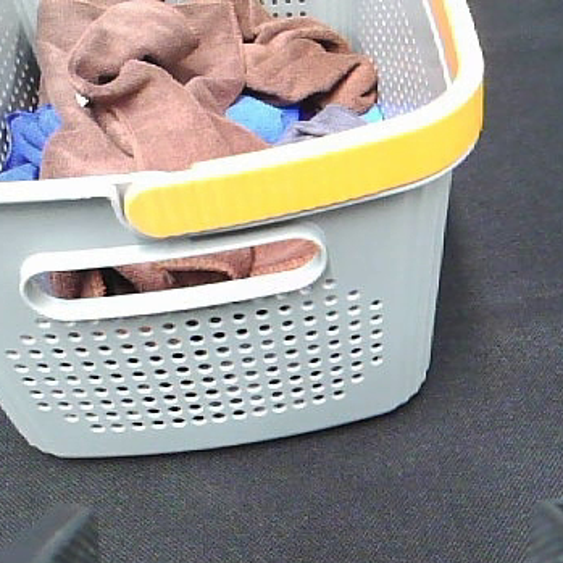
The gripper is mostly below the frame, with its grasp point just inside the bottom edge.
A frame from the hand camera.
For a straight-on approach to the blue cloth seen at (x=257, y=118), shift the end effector 27 mm left and 31 mm up.
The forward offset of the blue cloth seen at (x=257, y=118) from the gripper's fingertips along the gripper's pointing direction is 420 mm.
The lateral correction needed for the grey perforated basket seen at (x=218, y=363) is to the left.
